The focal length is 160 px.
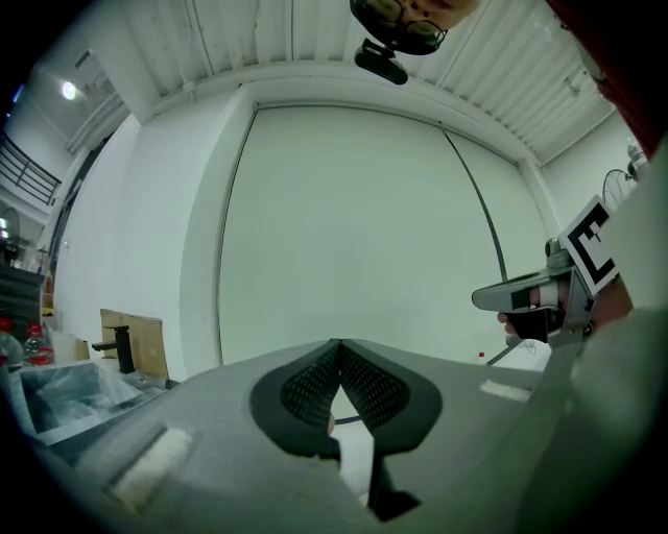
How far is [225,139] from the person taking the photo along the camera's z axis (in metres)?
0.602

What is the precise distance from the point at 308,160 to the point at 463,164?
130.6 cm

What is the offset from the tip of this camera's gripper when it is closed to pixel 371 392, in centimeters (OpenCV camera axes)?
(1.2, 2.0, -3.6)

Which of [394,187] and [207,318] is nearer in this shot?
[207,318]

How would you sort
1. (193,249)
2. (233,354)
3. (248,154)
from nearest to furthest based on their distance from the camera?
(193,249)
(233,354)
(248,154)

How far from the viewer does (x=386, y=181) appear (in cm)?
81.9

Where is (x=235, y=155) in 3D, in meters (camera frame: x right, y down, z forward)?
(-0.590, -0.629, 0.720)

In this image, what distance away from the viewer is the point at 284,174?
0.755 meters

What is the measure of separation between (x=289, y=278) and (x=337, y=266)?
211 mm

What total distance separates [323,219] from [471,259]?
89.7 cm

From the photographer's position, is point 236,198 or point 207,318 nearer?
point 207,318

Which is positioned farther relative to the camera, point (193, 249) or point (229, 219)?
point (229, 219)

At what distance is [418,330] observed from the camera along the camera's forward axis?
0.656 metres

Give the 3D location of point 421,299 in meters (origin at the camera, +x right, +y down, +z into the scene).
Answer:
(0.404, 0.175, 0.689)

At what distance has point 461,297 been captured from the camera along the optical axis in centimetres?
71.9

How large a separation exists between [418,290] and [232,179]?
1.124 m

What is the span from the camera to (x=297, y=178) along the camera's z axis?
0.758m

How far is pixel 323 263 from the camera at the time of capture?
67.4cm

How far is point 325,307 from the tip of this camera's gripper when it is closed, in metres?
0.544

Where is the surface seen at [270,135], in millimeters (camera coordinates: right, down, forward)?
(-430, -844, 819)

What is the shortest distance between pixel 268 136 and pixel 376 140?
0.721m

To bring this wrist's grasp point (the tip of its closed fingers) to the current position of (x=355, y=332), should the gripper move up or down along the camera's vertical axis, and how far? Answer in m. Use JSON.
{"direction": "down", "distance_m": 0.237}

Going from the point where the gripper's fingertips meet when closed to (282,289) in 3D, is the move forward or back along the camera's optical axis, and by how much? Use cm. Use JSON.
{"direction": "forward", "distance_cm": 52.1}

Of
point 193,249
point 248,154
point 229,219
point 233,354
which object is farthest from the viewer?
point 248,154

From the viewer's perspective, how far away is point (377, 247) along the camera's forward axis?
71.9 cm

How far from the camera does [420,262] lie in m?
0.730

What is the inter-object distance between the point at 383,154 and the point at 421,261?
0.714 metres
